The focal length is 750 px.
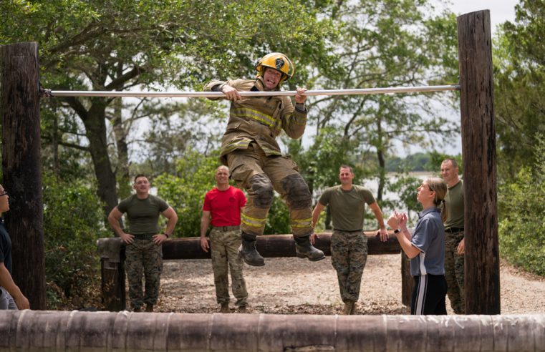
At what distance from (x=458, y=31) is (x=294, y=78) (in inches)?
323

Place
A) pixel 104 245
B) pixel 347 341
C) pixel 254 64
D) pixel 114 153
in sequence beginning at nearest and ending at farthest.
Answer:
1. pixel 347 341
2. pixel 104 245
3. pixel 254 64
4. pixel 114 153

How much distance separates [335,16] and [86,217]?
28.2ft

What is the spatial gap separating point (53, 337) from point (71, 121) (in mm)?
11745

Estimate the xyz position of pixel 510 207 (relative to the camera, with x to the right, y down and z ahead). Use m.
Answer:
(4.17, 0.55, 13.24)

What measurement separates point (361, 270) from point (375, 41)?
11.0 m

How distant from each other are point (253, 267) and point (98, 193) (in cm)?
442

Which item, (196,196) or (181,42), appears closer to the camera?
(181,42)

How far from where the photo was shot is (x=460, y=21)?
5.08 metres

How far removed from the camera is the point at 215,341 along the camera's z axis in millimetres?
4246

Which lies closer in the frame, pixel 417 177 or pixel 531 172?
pixel 531 172

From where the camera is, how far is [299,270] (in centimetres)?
1322

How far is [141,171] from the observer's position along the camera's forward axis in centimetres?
1903

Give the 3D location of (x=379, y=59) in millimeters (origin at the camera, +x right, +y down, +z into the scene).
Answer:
(2613, -2850, 18484)

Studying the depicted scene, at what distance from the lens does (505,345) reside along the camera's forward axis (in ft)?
13.9

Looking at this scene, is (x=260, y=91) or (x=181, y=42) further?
(x=181, y=42)

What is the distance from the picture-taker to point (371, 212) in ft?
59.8

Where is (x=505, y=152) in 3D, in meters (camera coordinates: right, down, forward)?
(4.31, -0.44, 13.95)

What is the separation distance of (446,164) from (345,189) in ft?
4.59

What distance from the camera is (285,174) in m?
5.59

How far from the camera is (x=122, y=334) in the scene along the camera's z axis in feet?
14.2

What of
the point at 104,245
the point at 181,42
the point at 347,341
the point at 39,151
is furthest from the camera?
the point at 181,42

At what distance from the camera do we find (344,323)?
4.21 m
